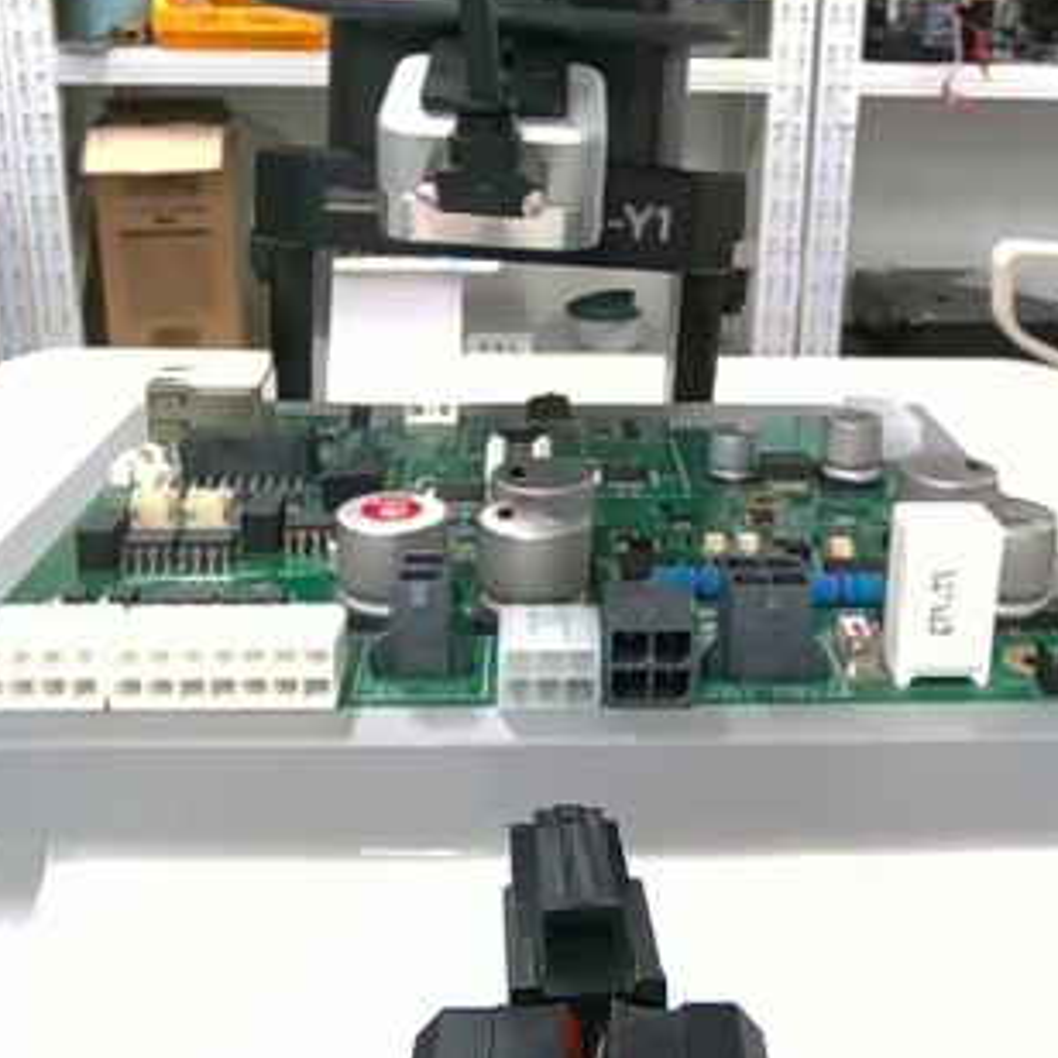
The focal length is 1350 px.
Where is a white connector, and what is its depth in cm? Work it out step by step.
Position in the image: (534, 654)
Edge pixels: (499, 657), (599, 657)
Span in pixels = 599 - 499 = 100 px
Actual span ≈ 1.4 cm
Distance = focal length × actual span / span in pixels = 1350 × 1.4 / 100 = 18.9 cm
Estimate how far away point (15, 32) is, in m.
2.180
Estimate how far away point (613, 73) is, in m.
0.283
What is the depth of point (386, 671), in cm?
20.3
